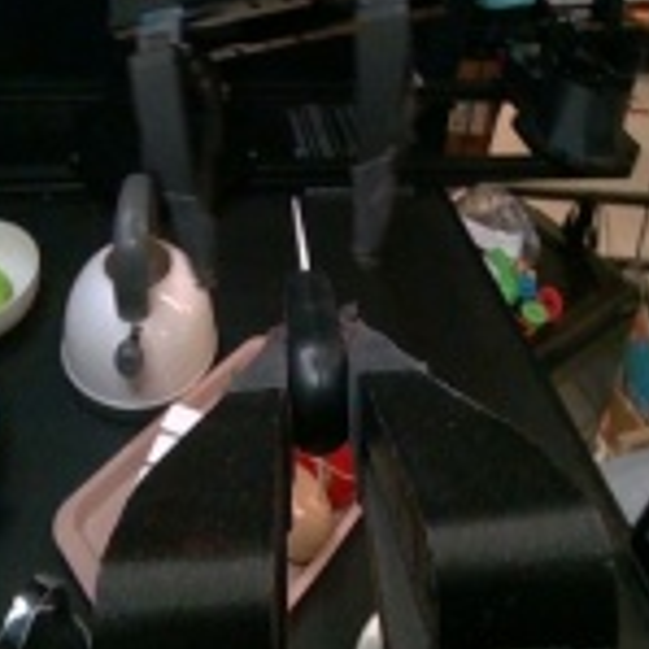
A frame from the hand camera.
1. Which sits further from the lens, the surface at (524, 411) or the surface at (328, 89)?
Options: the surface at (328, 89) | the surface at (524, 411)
the surface at (328, 89)
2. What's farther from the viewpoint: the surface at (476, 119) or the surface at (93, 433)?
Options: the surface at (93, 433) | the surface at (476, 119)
the surface at (476, 119)
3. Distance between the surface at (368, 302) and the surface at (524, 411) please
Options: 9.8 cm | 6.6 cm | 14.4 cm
14.4 cm
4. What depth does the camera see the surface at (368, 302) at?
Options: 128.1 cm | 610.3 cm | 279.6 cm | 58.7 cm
58.7 cm
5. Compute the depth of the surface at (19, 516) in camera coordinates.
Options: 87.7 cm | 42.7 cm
42.7 cm
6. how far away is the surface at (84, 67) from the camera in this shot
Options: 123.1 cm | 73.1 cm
73.1 cm
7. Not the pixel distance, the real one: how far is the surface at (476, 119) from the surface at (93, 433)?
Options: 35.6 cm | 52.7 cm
52.7 cm
